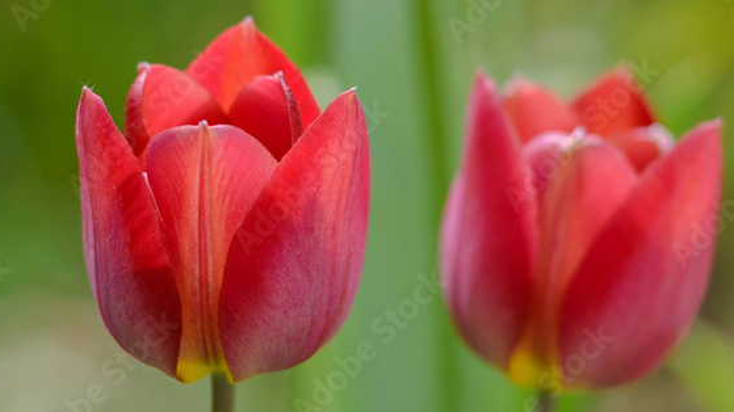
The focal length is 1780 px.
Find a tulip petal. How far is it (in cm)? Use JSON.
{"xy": [489, 231], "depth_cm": 32.8}
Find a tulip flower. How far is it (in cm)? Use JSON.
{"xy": [225, 211], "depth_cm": 28.5}
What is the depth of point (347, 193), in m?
0.286
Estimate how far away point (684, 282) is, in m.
0.330
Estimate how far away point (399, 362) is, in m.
0.483
